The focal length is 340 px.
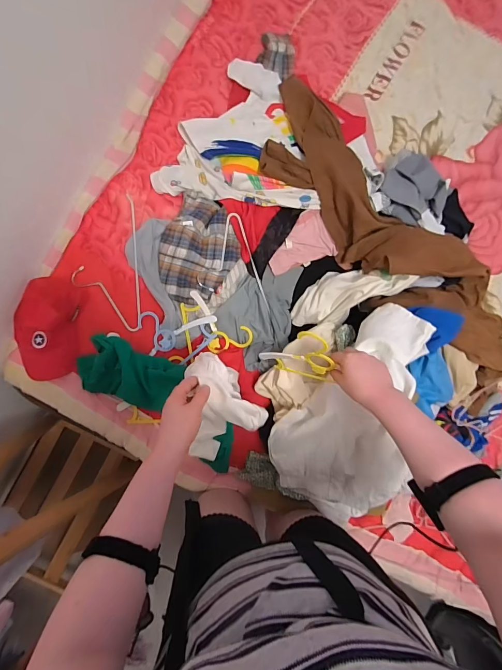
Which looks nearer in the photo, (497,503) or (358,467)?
(497,503)

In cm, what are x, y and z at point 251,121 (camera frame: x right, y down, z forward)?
(0.1, -53.6, 86.0)

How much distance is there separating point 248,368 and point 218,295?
20.2 centimetres

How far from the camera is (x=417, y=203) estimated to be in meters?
0.823

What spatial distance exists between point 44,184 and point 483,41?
1266mm

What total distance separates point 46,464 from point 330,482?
3.229 ft

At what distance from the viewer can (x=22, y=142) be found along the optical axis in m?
0.805

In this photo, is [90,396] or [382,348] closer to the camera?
[382,348]

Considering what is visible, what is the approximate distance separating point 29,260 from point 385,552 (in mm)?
1251

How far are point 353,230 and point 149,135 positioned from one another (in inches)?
22.98

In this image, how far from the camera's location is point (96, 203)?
86.8cm

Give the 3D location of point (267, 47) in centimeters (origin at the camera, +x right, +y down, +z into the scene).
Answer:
(4.5, -76.4, 90.7)

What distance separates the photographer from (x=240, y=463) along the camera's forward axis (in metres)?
0.866

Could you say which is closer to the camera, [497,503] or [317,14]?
[497,503]

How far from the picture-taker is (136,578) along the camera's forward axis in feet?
1.280

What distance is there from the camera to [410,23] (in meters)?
0.987

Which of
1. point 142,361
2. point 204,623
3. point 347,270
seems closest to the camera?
point 204,623

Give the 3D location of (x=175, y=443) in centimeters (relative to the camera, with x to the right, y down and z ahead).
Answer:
(-10.4, 14.8, 46.7)

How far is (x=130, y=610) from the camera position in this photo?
0.370 meters

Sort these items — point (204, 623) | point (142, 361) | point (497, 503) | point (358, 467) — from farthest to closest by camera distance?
1. point (142, 361)
2. point (358, 467)
3. point (204, 623)
4. point (497, 503)

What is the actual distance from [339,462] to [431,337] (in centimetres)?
31.6

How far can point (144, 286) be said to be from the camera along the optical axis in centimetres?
87.7

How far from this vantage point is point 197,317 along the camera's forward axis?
0.882m
